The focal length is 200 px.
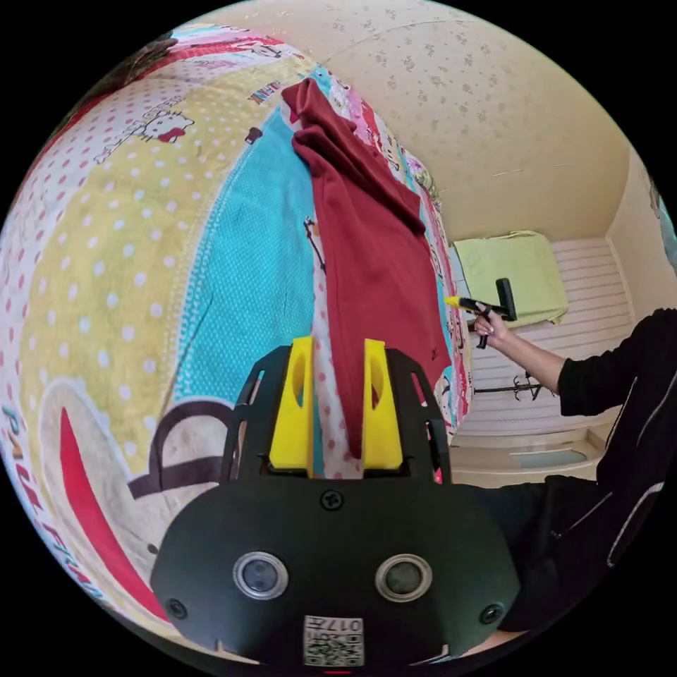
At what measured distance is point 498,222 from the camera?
4.685 ft

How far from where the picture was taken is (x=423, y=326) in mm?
409

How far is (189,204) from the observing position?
3.72 inches

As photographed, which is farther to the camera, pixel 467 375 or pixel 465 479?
pixel 465 479

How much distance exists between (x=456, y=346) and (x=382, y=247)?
67.0 centimetres

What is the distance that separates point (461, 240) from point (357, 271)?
2.327m

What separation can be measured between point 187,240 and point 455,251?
2.454 m

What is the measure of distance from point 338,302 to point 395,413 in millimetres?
153

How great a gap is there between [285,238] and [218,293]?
89mm

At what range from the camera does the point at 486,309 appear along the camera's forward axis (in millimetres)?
457

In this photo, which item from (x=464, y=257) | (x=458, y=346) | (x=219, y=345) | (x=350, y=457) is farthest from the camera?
(x=464, y=257)

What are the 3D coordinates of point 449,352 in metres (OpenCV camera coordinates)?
(0.388, 0.024, 0.657)

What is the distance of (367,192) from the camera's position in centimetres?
31.4

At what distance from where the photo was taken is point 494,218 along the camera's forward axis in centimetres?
138.5

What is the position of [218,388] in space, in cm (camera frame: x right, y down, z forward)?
(-7.6, 2.7, 10.8)

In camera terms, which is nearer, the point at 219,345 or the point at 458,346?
the point at 219,345

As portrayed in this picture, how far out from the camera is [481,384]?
2.096 m

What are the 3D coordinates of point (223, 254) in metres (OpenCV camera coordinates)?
(-0.084, -0.064, 0.118)

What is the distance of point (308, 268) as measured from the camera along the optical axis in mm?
187

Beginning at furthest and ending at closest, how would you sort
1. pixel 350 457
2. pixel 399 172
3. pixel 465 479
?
1. pixel 465 479
2. pixel 399 172
3. pixel 350 457

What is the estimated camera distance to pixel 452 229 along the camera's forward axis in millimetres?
1667

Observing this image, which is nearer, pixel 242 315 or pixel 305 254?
pixel 242 315

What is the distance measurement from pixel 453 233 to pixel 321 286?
7.426 ft
